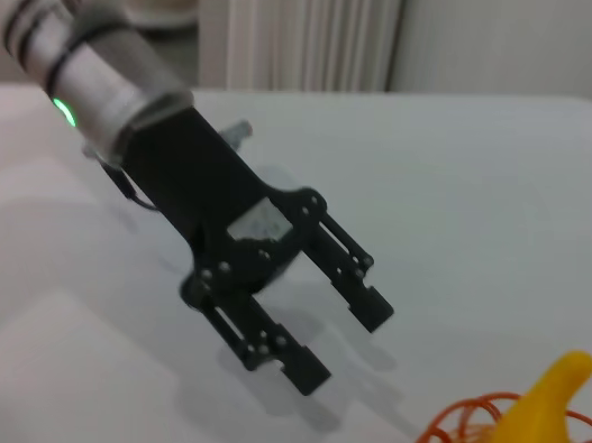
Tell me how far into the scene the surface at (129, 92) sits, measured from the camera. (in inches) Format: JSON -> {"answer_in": 13.8}
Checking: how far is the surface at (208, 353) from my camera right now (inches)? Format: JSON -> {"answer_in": 15.7}
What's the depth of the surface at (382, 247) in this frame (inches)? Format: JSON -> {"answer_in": 19.2}
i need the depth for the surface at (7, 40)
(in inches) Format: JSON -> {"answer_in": 14.6}
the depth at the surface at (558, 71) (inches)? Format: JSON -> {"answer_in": 42.9}
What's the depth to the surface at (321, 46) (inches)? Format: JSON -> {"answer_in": 76.4}
